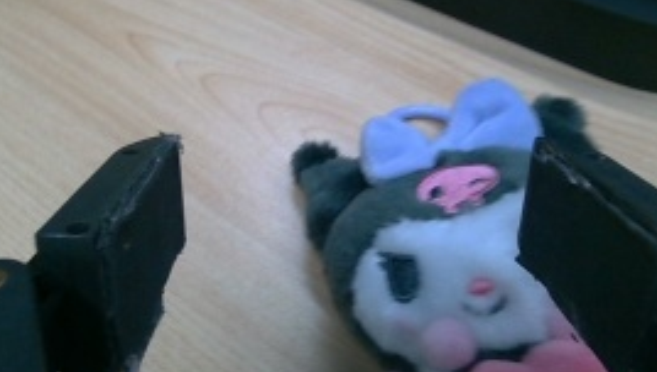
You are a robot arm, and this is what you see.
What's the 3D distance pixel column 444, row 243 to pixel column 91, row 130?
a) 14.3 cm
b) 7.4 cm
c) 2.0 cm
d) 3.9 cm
a)
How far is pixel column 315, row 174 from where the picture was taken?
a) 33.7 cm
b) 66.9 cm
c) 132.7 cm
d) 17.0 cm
d)
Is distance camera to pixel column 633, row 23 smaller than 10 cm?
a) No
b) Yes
a)
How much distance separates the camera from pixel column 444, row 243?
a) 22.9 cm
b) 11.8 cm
b)
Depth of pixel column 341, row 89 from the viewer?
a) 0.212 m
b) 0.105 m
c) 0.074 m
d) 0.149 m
a)
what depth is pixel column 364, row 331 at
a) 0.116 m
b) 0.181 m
a)
